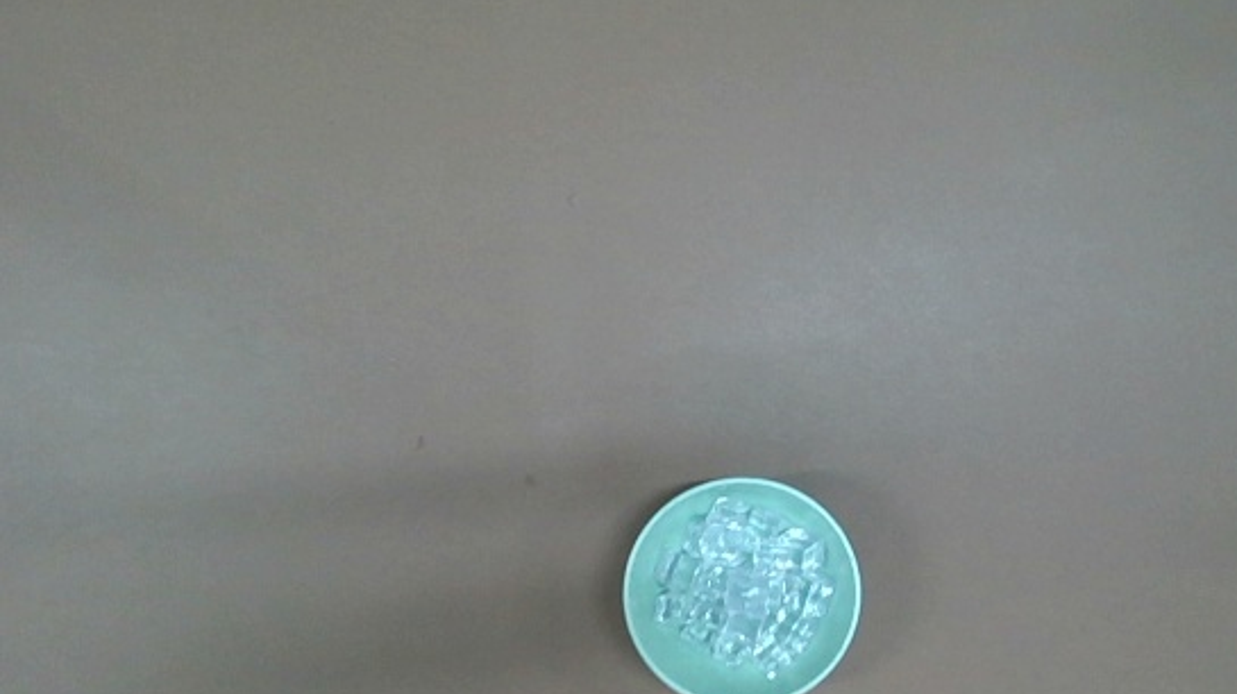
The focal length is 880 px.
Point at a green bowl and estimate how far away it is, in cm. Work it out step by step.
Location: (688, 670)
Endpoints: (625, 595), (861, 595)
Apparent size = 861 - 625 = 236 px
Actual size ≈ 13.5 cm
Depth = focal length * actual size / apparent size = 880 * 13.5 / 236 = 50.3 cm
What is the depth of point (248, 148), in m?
0.528
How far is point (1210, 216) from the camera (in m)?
0.530
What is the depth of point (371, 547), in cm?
54.9
